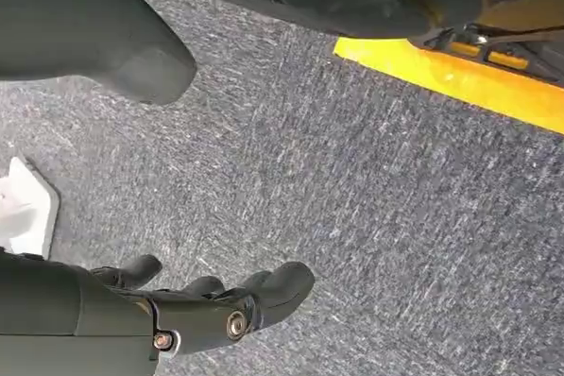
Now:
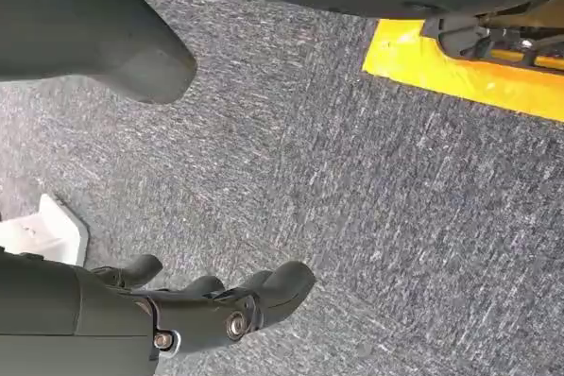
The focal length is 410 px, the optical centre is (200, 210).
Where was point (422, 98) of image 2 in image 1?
[387, 84]
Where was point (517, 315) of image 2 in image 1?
[454, 291]
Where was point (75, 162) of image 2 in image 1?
[47, 126]
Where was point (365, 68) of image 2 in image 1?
[336, 51]
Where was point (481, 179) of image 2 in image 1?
[434, 165]
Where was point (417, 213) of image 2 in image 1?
[374, 194]
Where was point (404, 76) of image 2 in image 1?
[372, 62]
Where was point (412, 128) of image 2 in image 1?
[375, 112]
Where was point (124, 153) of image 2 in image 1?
[97, 120]
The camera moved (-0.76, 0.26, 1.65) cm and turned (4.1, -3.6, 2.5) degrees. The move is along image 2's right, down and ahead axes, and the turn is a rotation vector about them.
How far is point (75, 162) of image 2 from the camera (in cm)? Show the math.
In image 1: (47, 126)
Lens distortion: small
Corrected for the turn = (47, 126) rotated by (-4.1, 3.6, -2.5) degrees = (74, 164)
Parallax in y = 164 − 162 = 2 px, too small to triangulate
Depth ≈ 113.3 cm
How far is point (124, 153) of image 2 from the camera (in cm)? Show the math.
In image 1: (97, 120)
Lens distortion: small
Corrected for the turn = (97, 120) rotated by (-4.1, 3.6, -2.5) degrees = (122, 155)
Parallax in x = 122 − 124 = -2 px, too small to triangulate
Depth ≈ 96.1 cm
